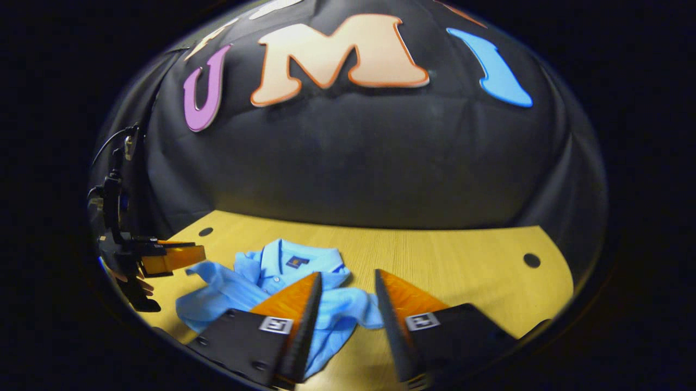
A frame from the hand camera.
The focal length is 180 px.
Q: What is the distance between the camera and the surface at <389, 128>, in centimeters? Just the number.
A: 27.1
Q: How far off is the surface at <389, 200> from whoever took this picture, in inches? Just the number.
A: 13.4
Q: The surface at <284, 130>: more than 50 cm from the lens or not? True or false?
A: false
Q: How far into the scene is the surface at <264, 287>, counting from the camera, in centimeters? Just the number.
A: 23.4
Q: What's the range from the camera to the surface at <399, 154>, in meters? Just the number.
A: 0.290
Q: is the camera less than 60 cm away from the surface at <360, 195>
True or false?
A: true
